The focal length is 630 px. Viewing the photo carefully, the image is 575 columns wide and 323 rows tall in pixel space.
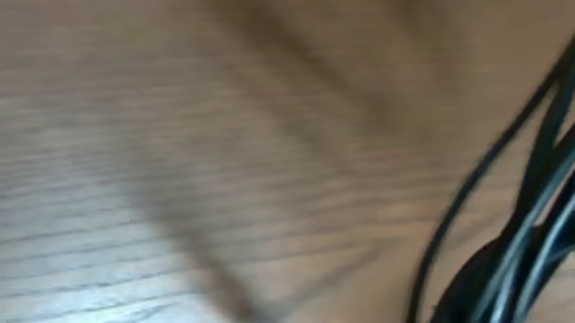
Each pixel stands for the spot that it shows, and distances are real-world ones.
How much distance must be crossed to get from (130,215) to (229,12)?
9.5cm

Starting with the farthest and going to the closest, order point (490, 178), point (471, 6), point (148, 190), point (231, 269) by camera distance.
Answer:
point (490, 178), point (471, 6), point (231, 269), point (148, 190)

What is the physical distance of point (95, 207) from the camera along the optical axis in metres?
0.268

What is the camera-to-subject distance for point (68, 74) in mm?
255

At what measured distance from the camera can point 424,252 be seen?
0.341 meters

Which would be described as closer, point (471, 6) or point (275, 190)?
point (275, 190)

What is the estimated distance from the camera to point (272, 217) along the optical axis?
0.300 metres

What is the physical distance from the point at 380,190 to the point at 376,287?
5.3 centimetres

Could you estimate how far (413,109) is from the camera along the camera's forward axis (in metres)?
0.322

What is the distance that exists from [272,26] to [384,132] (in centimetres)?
7.9

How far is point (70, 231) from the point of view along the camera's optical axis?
0.265 meters

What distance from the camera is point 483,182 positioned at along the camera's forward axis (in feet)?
1.150

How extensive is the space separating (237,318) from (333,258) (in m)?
0.056

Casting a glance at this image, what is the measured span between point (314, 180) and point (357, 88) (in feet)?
0.163

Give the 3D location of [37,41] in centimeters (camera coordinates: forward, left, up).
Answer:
(24.9, 9.0, 4.4)

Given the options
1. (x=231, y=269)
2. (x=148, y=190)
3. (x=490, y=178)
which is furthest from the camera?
(x=490, y=178)

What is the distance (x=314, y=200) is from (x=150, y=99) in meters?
0.090

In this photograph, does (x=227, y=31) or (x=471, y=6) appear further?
(x=471, y=6)

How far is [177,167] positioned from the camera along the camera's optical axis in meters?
0.278

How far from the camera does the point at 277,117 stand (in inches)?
11.51

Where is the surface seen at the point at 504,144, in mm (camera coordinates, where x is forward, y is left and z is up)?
(353, -126, 10)

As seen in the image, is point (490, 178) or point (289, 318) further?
point (490, 178)

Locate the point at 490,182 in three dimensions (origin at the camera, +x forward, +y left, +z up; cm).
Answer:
(35.4, -11.9, -1.2)
